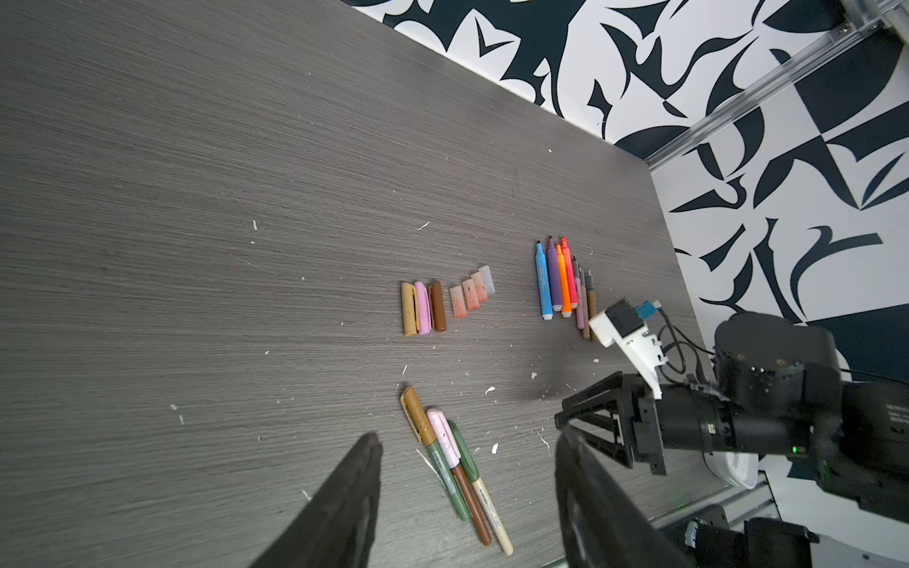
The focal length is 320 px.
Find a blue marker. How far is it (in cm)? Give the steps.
Pixel: (541, 257)
Opposite edges: (538, 241), (548, 320)
Size in pixels = sqrt((548 - 538)**2 + (320 - 241)**2) = 80 px
True size ~ 12.2 cm
Depth = focal length * true size / size in pixels = 320 * 12.2 / 80 = 48.8 cm
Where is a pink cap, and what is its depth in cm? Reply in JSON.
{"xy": [437, 419], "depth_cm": 33.6}
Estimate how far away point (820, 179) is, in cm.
63.0
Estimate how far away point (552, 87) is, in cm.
69.0
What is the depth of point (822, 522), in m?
0.580
